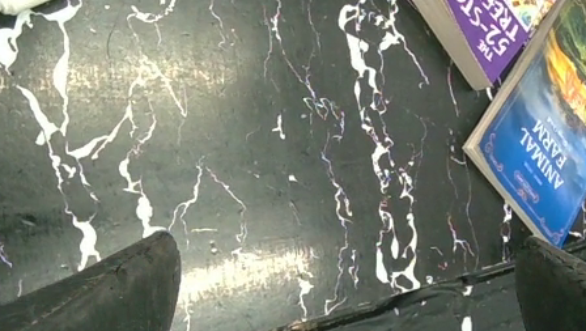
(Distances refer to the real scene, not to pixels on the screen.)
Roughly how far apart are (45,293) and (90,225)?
0.230m

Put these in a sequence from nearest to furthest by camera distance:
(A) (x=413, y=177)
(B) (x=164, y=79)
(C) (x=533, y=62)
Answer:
(B) (x=164, y=79)
(A) (x=413, y=177)
(C) (x=533, y=62)

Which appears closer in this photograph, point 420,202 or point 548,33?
point 420,202

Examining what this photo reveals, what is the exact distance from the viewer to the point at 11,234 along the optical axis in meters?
0.309

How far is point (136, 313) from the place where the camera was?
0.410 feet

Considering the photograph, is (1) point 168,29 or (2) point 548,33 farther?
(2) point 548,33

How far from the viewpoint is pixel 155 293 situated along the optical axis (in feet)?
0.446

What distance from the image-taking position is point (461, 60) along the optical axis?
442mm

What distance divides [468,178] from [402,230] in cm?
8.0

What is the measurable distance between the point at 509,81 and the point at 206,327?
0.314m

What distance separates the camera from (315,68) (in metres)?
0.394

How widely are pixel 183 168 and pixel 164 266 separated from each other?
21.1 centimetres

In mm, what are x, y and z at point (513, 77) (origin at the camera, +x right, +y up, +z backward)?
(188, 75, -467)

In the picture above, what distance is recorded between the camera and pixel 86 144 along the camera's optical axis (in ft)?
1.073

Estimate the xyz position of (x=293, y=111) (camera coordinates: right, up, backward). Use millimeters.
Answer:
(1, 36, -385)

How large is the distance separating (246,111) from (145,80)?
0.064 m

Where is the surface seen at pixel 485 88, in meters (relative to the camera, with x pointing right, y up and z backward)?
(0.157, 0.063, -0.447)

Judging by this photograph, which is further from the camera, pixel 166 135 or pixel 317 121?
pixel 317 121

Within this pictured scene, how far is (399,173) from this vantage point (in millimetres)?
423

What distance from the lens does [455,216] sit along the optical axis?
0.447 m

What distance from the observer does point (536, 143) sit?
1.575 ft

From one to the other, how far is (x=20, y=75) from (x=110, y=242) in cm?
10.1

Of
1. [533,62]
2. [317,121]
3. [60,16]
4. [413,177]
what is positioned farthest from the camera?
[533,62]
